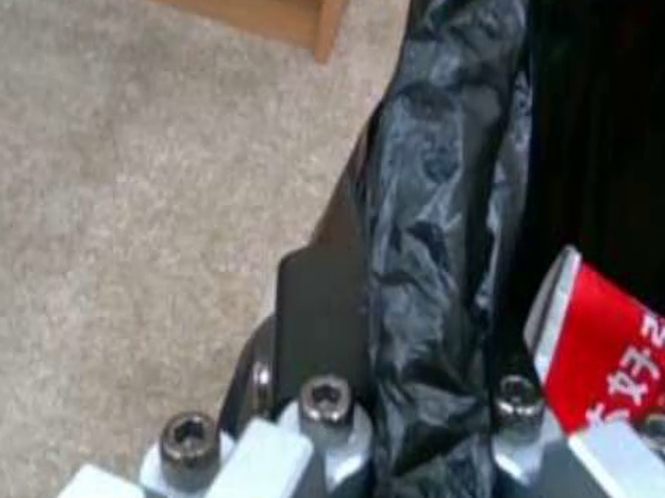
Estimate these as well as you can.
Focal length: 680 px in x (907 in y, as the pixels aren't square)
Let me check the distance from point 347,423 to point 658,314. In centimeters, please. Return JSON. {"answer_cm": 20.2}
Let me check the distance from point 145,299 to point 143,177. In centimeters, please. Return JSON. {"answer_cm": 10.3}
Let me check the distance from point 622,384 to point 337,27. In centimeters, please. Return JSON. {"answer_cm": 52.3}
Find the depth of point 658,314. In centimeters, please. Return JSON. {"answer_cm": 26.0}
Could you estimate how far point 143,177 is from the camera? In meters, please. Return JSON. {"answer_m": 0.574}
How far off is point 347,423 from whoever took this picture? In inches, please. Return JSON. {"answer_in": 3.9}
